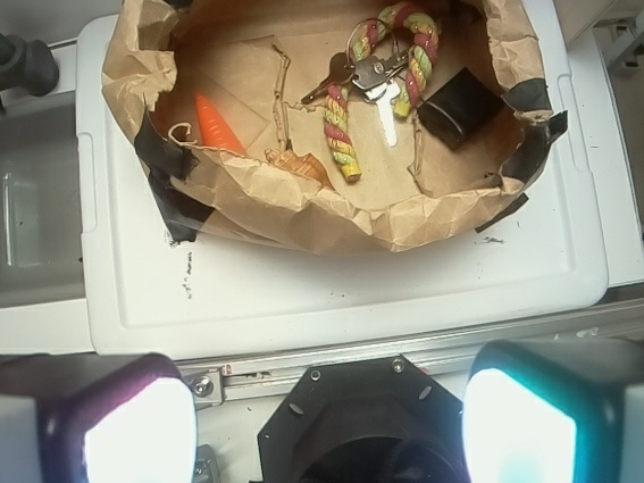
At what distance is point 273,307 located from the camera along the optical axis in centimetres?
28.6

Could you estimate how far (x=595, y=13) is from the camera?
0.251 meters

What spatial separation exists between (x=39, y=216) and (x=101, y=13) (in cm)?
18.8

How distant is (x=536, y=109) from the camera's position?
0.189 meters

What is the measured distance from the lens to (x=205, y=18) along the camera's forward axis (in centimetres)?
29.5

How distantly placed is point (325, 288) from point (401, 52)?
7.73 inches

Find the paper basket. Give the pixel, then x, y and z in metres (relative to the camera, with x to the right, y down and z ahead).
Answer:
[311,199], at (-0.005, -0.020, 0.177)

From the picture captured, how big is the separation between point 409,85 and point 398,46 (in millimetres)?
43

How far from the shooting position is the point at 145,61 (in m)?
0.203

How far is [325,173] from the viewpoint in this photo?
28.2 cm

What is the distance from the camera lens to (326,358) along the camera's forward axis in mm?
282

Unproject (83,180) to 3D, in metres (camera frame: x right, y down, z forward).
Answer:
(-0.198, -0.051, 0.301)

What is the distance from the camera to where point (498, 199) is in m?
0.186

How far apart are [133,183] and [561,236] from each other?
34.4 centimetres

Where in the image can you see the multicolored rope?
[342,135]

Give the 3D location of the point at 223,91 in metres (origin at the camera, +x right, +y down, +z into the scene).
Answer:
(-0.080, -0.122, 0.301)
